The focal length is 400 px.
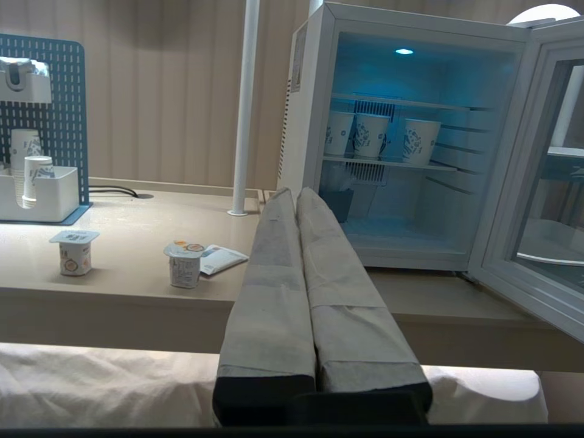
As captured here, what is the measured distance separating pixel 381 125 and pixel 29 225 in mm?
788

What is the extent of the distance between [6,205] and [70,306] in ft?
1.28

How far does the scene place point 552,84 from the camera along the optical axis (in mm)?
653

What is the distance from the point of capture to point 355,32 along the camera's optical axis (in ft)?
2.15

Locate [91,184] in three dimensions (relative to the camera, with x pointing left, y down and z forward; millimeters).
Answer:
(612, -107, 1176)

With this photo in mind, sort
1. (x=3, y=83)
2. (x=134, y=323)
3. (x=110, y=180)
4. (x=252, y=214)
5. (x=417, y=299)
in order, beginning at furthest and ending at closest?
(x=110, y=180)
(x=252, y=214)
(x=3, y=83)
(x=417, y=299)
(x=134, y=323)

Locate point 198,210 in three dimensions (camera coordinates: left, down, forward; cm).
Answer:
(25.7, -2.3, 107.5)

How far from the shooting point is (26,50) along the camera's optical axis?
85.6cm

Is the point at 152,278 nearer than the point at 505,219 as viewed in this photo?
Yes

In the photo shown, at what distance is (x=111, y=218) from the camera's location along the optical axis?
3.041 feet

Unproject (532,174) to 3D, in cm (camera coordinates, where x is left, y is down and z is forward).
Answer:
(-39.9, -7.3, 69.4)

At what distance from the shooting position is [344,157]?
34.11 inches

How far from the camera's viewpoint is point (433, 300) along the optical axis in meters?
0.71

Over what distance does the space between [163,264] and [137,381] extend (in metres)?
0.30

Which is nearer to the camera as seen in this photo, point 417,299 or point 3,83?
point 417,299

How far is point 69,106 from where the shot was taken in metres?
0.91

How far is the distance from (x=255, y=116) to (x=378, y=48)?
533mm

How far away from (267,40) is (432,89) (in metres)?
0.51

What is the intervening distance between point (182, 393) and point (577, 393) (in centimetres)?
99.9

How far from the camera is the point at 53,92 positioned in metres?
0.89

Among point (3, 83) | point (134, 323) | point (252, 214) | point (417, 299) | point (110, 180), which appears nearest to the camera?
point (134, 323)

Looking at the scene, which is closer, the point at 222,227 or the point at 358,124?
the point at 358,124

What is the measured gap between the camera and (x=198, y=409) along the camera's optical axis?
80.2 cm
